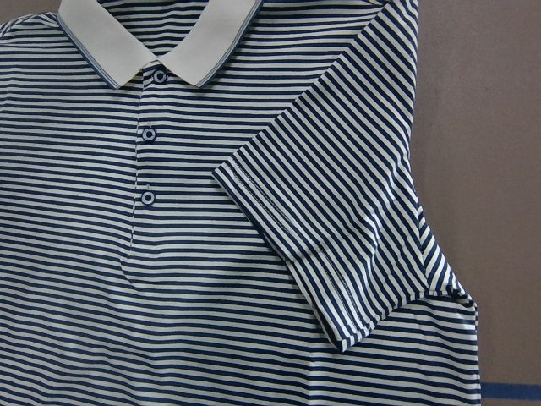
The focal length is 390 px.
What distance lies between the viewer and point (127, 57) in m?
0.32

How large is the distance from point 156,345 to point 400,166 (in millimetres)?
219

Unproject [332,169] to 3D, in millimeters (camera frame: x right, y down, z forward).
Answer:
(44, -23, 281)

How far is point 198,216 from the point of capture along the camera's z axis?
30.0 centimetres

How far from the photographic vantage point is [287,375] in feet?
0.89

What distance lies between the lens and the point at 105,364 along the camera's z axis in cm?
29.6

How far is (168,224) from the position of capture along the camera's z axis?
0.990 ft

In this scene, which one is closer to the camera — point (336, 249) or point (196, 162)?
point (336, 249)

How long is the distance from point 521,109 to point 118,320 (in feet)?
1.08

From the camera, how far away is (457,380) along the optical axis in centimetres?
25.0

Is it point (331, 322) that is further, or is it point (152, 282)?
point (152, 282)

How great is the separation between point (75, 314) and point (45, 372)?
51 millimetres

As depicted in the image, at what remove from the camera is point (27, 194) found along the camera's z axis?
12.88 inches

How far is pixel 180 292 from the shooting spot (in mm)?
292

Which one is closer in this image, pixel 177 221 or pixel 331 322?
pixel 331 322

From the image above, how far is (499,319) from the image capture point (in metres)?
0.26

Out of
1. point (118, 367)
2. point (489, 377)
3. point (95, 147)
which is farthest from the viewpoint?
point (95, 147)

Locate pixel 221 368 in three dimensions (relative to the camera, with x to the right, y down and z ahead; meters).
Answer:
(-0.036, 0.120, 0.281)

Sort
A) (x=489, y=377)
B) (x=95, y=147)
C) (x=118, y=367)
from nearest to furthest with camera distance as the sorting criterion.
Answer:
1. (x=489, y=377)
2. (x=118, y=367)
3. (x=95, y=147)

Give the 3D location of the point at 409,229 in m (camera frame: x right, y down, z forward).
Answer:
(0.093, 0.019, 0.264)

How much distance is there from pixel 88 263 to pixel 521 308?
0.31m

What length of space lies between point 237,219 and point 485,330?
0.608 ft

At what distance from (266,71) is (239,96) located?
1.11 inches
